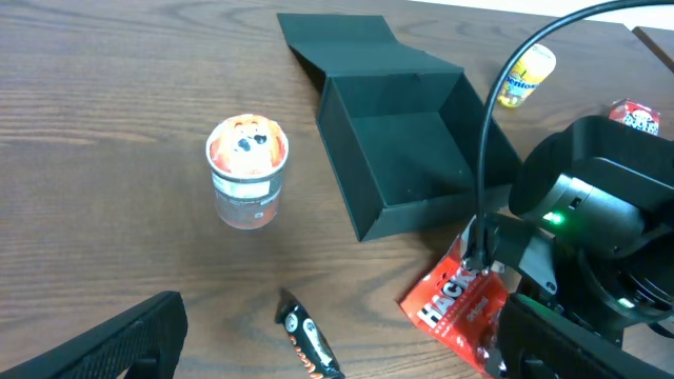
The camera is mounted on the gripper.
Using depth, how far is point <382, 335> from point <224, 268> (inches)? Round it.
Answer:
around 7 inches
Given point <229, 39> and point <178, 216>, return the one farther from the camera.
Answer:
point <229, 39>
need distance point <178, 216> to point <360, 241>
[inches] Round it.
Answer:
around 8 inches
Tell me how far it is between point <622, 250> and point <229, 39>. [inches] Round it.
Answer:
around 21 inches
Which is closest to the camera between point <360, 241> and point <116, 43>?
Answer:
point <360, 241>
